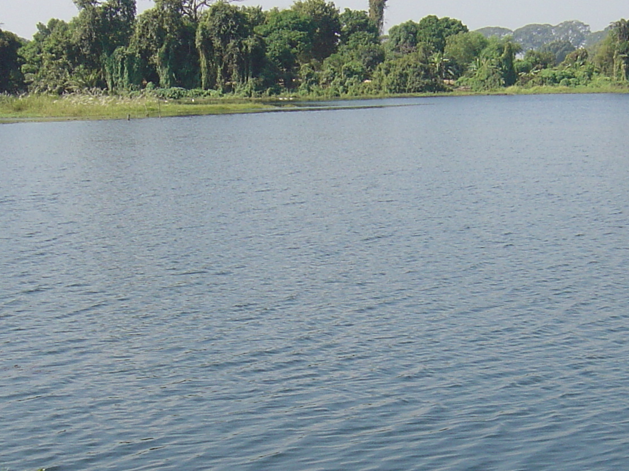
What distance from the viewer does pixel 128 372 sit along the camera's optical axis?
17.8m

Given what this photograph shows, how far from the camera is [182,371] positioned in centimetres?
1773

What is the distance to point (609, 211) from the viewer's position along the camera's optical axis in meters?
35.6

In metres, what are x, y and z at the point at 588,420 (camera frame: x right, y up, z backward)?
(3.78, -2.54, -14.36)

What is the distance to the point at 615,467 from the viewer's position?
12.6 meters

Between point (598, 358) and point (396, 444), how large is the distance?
529 centimetres

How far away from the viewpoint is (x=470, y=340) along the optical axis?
19040 millimetres

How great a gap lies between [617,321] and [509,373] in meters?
4.16

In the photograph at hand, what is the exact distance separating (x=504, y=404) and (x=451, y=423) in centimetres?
113

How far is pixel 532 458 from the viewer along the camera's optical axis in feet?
42.7

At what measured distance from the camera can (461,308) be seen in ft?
71.0

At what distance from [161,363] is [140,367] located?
371 mm

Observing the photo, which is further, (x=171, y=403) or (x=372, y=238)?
(x=372, y=238)

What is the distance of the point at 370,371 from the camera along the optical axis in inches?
680

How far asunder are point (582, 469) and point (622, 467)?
49 cm

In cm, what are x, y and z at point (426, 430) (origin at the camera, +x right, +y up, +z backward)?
(151, -264, -1425)

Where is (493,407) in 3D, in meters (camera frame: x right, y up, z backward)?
(2.57, -2.47, -15.07)

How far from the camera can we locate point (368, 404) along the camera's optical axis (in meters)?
15.5

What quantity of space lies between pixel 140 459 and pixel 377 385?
426cm

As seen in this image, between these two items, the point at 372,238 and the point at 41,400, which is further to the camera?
the point at 372,238
